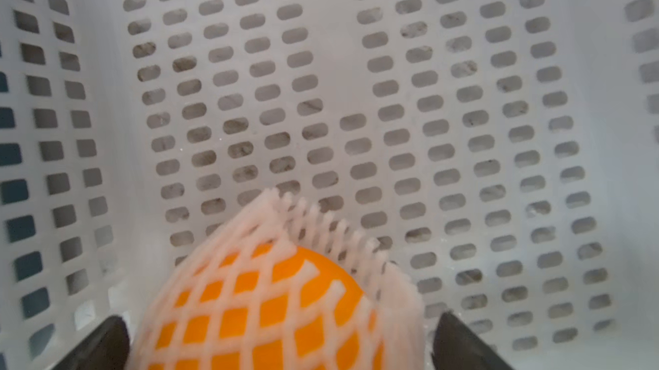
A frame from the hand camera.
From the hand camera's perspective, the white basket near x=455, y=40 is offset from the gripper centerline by 6.2 cm up.
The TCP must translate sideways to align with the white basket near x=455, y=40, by 6.9 cm right.
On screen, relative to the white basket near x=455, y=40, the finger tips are lower.
